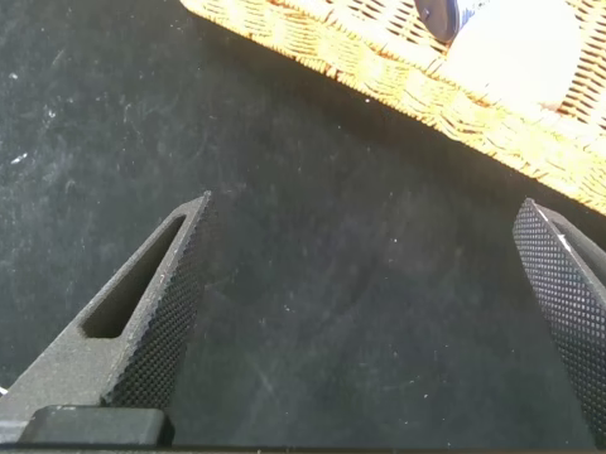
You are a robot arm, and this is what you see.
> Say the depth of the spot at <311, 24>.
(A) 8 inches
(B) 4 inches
(A)
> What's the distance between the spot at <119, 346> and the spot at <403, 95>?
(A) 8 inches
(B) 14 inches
(A)
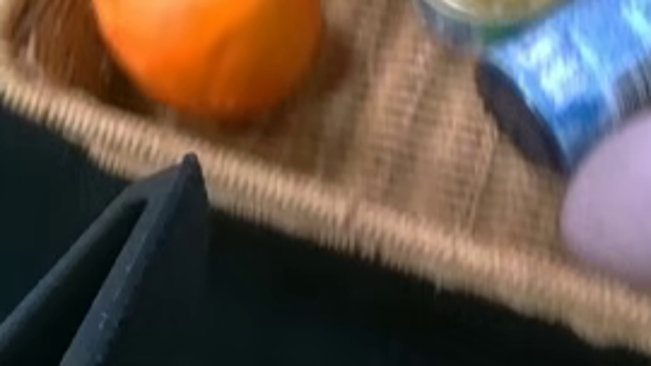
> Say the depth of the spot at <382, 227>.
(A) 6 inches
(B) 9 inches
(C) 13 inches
(B)
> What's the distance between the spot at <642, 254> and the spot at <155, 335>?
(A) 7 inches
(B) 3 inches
(A)
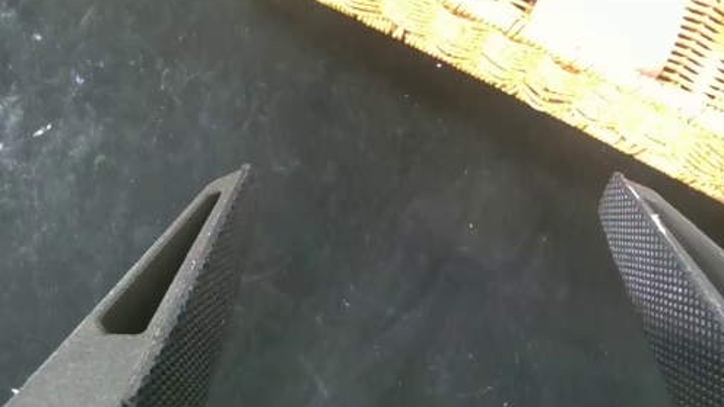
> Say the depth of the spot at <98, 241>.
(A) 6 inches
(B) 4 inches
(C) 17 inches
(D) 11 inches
(D)
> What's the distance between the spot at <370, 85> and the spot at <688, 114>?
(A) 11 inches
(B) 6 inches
(B)
